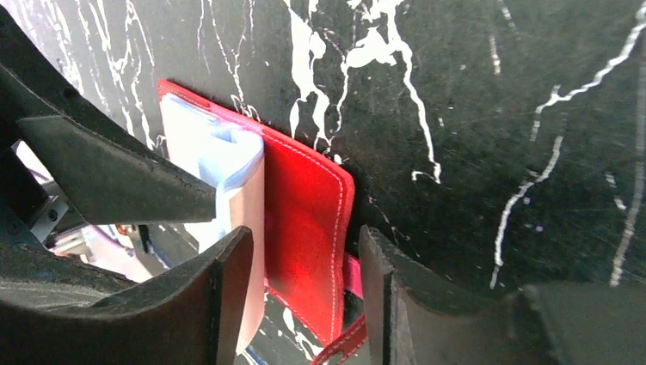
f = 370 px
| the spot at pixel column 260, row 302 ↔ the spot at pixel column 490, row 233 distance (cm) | 13 |
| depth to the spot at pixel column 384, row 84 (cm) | 12 |
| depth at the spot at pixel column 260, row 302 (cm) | 20 |
